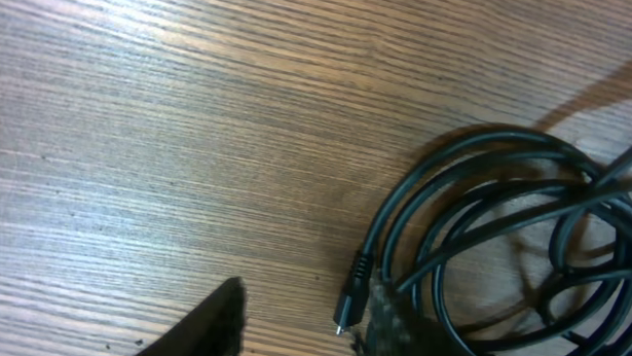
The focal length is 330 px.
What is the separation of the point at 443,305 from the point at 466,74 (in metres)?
0.11

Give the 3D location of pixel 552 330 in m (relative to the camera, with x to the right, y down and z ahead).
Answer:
(0.126, 0.081, 0.177)

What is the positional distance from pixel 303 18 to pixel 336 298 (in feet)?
0.44

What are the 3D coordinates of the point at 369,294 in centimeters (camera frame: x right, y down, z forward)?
(2.8, 6.1, 17.3)

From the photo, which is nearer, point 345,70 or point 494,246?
point 345,70

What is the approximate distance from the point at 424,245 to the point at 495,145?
5.6 centimetres

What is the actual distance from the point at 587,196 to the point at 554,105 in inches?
1.69

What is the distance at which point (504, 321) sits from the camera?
184 millimetres

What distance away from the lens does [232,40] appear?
0.13 meters

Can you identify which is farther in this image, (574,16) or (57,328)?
(57,328)

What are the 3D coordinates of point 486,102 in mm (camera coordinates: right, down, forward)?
(74, -33, 145)

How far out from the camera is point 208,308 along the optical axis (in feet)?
0.24

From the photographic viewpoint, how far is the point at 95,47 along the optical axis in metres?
0.13

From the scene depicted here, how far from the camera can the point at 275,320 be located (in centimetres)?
17.6

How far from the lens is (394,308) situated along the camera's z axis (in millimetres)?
76

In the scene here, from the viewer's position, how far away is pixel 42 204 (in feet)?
0.49

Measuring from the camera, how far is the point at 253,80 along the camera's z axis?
137mm

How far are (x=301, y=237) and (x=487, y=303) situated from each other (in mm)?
109

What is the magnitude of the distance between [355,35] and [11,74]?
0.456 feet

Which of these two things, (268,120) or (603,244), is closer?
(268,120)

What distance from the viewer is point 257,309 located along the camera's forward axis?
0.17m
